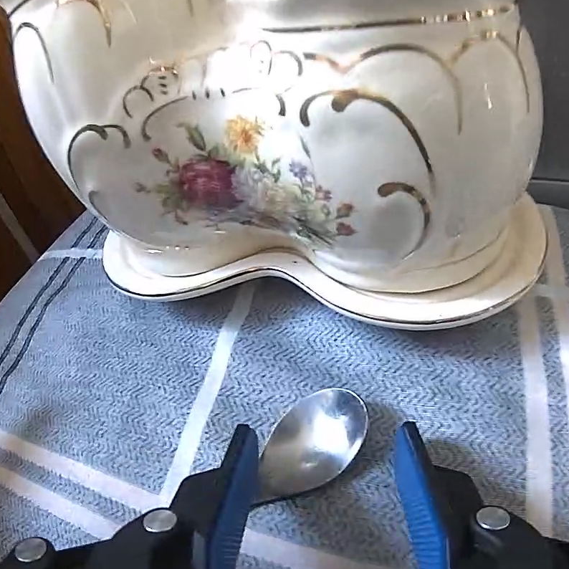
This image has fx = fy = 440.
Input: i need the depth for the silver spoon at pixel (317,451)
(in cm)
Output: 12.9
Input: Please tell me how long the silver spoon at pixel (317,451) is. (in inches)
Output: 1.8
